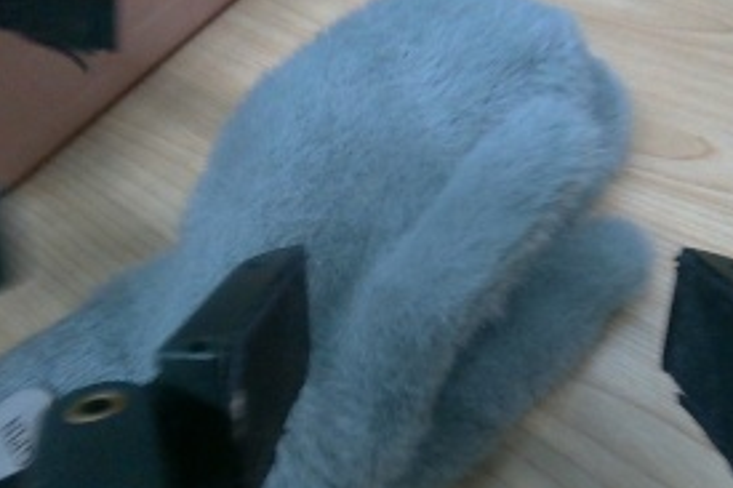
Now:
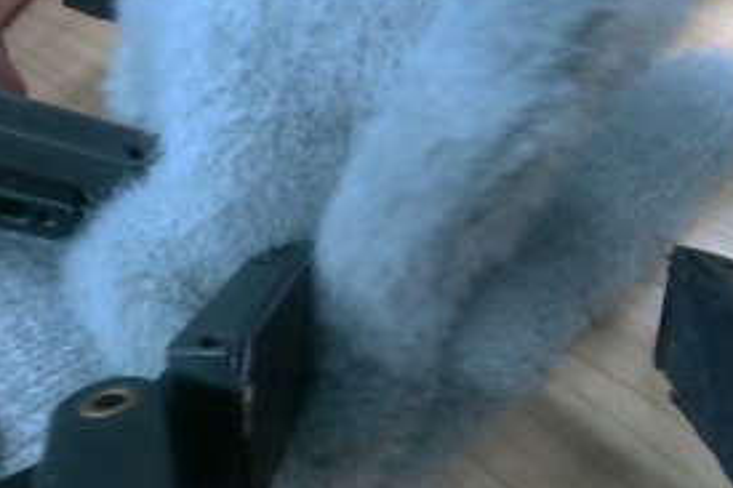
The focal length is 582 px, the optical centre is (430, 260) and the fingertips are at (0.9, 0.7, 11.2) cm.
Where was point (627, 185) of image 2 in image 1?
[559, 306]
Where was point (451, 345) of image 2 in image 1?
[449, 389]
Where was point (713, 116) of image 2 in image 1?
[614, 262]
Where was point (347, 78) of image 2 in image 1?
[373, 208]
